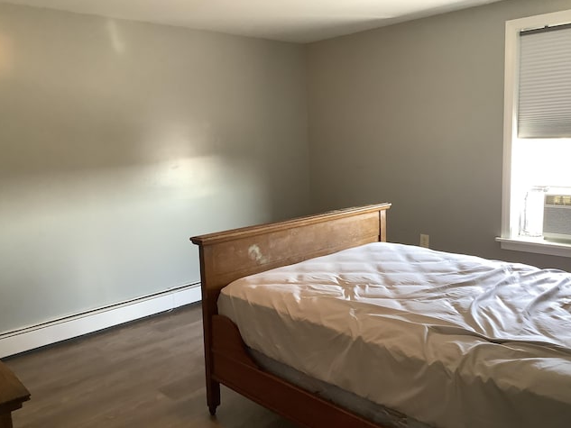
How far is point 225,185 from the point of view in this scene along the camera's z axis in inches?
161

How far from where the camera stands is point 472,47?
135 inches

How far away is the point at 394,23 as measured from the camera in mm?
3837

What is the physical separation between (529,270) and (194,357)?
1907 mm

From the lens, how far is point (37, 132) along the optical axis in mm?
3087

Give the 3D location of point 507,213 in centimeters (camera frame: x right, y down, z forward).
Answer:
(152, -1, 341)

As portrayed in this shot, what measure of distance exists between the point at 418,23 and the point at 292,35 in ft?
3.41

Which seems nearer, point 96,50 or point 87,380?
point 87,380

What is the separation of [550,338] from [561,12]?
7.70ft

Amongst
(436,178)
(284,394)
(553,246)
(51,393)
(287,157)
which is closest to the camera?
(284,394)

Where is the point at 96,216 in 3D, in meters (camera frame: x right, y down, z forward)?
(-1.29, 0.02, 3.40)

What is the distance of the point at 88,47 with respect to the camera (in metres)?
3.27

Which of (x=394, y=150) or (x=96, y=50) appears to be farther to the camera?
(x=394, y=150)

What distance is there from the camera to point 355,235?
2976 mm

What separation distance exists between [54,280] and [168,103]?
148 cm

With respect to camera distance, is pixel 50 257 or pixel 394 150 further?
pixel 394 150

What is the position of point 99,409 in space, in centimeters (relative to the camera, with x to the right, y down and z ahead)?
(-92, 97, 245)

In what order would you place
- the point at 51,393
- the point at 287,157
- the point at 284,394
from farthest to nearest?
the point at 287,157 > the point at 51,393 > the point at 284,394

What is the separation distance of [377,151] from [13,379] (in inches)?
137

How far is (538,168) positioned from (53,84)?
3213 mm

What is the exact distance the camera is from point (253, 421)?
2.28 metres

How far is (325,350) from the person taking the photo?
1.79 meters

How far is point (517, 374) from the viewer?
137 cm
